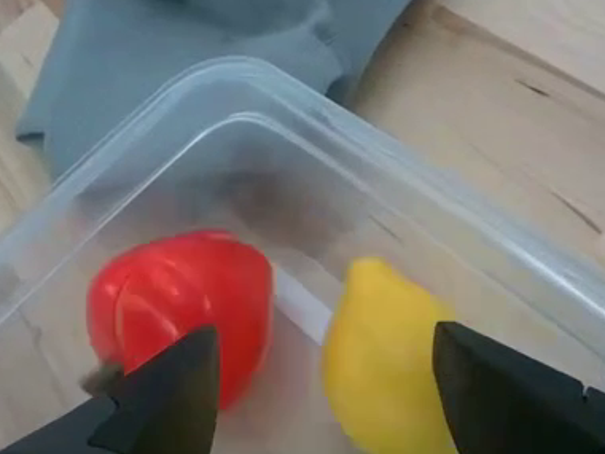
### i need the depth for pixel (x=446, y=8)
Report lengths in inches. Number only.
9.4

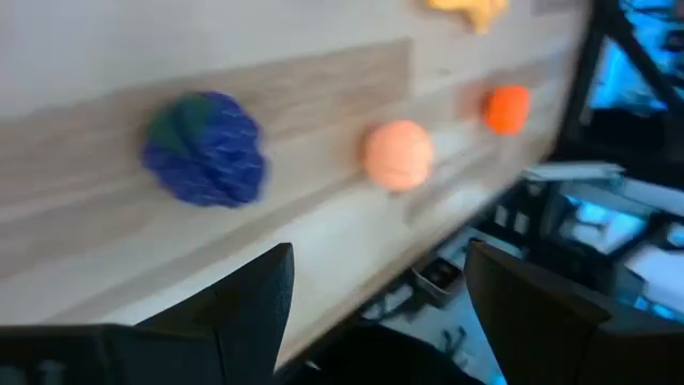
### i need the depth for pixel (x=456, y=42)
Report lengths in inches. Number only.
12.1

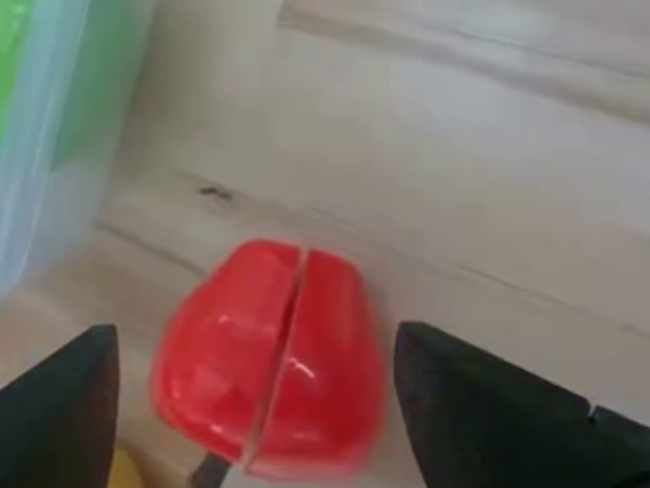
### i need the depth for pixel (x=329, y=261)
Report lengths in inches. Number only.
6.6

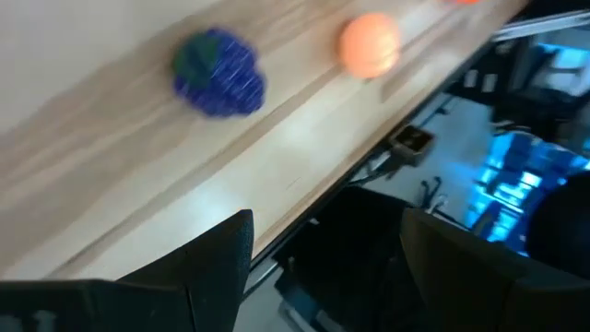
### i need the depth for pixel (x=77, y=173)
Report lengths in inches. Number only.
6.7

